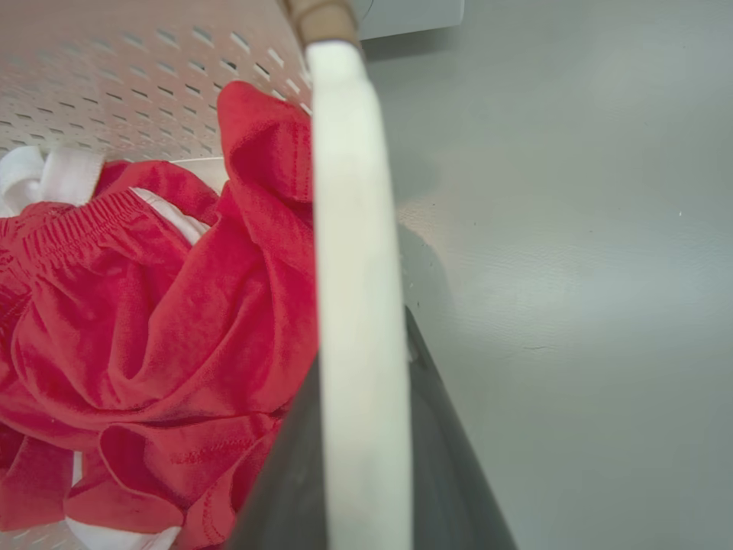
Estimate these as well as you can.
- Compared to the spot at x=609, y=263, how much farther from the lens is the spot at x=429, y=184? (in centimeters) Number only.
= 2.6
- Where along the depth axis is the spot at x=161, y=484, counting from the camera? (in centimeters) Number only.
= 15.8
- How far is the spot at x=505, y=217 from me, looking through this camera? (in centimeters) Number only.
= 17.9
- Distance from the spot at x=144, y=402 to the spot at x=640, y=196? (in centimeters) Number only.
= 22.6
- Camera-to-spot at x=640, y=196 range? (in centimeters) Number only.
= 16.2
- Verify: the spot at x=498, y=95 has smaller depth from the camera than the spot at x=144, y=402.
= no
